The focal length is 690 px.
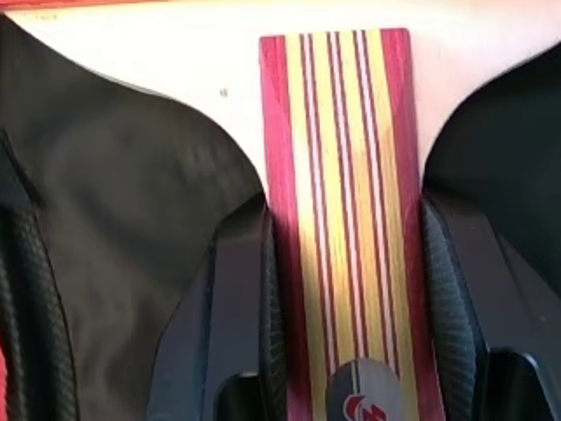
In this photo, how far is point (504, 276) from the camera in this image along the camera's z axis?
0.091 meters

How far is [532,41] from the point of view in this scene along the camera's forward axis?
10.6cm

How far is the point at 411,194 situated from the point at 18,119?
77 millimetres

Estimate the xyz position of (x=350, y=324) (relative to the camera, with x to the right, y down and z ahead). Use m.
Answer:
(0.011, 0.018, 0.110)

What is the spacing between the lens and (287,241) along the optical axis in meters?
0.110

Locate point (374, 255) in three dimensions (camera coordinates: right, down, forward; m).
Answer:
(0.015, 0.007, 0.109)

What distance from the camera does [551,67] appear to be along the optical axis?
0.122 meters

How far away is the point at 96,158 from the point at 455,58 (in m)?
0.069

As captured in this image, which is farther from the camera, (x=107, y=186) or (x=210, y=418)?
(x=107, y=186)

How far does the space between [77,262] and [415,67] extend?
0.241ft

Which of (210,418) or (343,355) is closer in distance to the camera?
(210,418)

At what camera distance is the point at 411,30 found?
4.16 inches

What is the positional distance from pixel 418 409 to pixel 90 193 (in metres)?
0.072

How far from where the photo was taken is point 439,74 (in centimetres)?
10.7

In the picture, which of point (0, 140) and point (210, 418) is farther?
point (0, 140)

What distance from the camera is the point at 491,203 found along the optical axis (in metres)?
0.126

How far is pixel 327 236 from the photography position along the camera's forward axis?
0.358 ft
